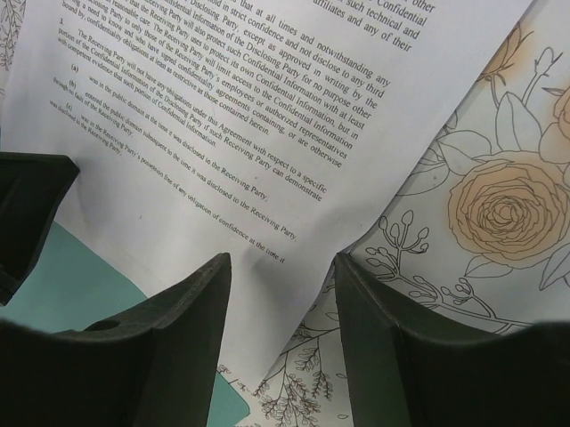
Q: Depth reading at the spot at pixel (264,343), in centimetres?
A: 18.0
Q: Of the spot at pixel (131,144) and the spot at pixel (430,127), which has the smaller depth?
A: spot at pixel (430,127)
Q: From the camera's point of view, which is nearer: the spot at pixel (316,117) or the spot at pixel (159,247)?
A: spot at pixel (316,117)
